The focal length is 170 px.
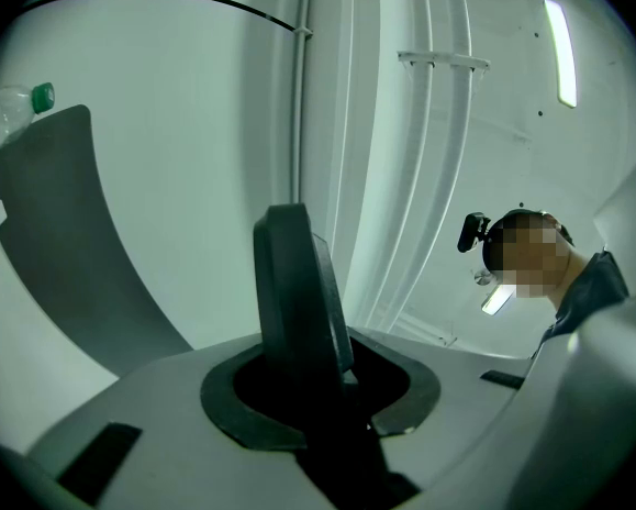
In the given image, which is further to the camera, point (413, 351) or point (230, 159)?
point (230, 159)

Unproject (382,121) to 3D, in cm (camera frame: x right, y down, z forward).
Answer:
(31.6, -64.6, 63.8)

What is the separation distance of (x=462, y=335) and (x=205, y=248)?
10.011 feet

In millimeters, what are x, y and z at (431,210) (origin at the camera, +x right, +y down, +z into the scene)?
(589, -228, 749)

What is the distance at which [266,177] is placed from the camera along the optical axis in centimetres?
68.6

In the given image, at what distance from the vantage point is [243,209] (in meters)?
0.658

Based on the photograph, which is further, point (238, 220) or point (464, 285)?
point (464, 285)

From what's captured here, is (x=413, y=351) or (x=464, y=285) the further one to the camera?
(x=464, y=285)

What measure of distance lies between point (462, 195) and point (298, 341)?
6.643 ft

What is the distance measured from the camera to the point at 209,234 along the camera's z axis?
0.570 m

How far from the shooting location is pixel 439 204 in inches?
27.78

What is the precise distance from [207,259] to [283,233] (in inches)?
26.89

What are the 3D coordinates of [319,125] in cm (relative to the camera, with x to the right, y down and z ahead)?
(0.5, -59.0, 63.9)

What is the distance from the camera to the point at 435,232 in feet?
2.577

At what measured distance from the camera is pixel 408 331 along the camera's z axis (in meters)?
2.196

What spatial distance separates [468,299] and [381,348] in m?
2.471

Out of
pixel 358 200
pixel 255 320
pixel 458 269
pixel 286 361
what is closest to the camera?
pixel 286 361

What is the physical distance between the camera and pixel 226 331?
0.846 m

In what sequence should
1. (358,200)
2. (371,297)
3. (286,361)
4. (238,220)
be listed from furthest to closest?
(371,297) → (358,200) → (238,220) → (286,361)

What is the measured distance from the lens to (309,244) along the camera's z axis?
0.074 metres

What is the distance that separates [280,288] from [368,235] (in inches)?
41.07

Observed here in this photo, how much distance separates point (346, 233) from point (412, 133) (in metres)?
0.637

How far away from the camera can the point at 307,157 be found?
30.03 inches
